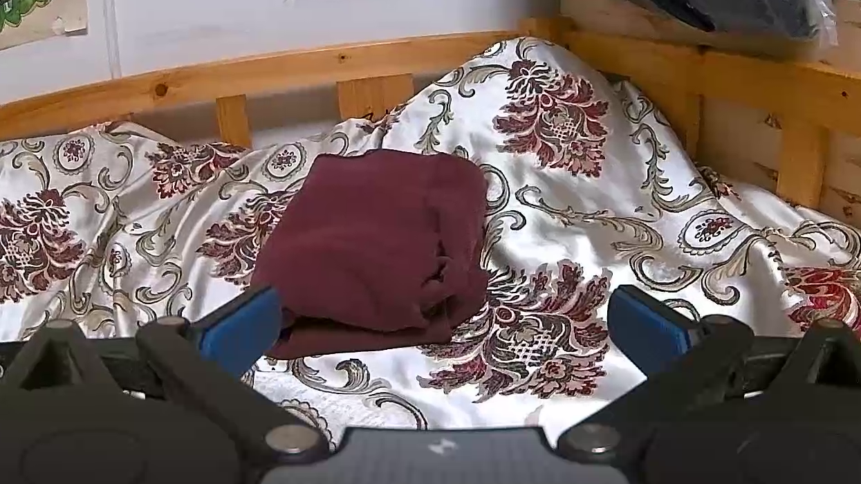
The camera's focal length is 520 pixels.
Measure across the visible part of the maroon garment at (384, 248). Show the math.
Real size ≈ 20.6 cm
Edges: (256, 261), (482, 239)
Size in pixels = sqrt((482 - 256)^2 + (261 - 239)^2) = 227 px
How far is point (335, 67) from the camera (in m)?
0.754
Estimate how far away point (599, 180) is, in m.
0.571
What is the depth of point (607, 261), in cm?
42.0
